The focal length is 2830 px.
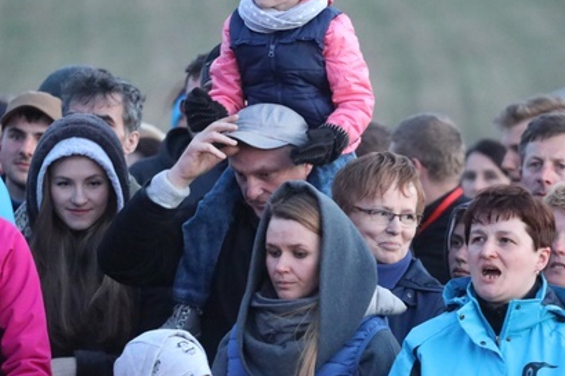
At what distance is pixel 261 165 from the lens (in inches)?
414

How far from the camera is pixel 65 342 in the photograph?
429 inches

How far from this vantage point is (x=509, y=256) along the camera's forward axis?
9.30m

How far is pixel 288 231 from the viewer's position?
9687 millimetres

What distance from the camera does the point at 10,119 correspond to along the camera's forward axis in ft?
46.8

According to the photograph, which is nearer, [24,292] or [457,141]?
[24,292]

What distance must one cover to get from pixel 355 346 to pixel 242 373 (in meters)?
0.40

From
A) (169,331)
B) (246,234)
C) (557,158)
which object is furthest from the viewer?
(557,158)

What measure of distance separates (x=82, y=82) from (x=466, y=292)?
4771 millimetres

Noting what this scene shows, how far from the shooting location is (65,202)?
1136 centimetres

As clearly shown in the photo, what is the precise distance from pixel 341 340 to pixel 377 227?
1158 millimetres

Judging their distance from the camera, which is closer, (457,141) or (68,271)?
(68,271)

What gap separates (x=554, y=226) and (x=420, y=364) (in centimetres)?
82

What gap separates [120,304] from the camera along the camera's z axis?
11.0m

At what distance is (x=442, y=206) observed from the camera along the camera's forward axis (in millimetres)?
13491

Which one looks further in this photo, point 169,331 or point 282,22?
point 282,22

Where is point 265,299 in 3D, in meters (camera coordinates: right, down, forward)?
(-0.06, 0.38, 9.73)

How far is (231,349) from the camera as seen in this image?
32.3 feet

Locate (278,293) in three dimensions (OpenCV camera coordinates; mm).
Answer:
(-14, 367, 9812)

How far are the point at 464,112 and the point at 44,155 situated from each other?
178 ft

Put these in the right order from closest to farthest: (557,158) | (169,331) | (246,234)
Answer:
(169,331) < (246,234) < (557,158)

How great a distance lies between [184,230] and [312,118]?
2.39ft

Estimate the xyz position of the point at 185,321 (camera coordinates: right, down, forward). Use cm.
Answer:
(-36, 50, 1062)
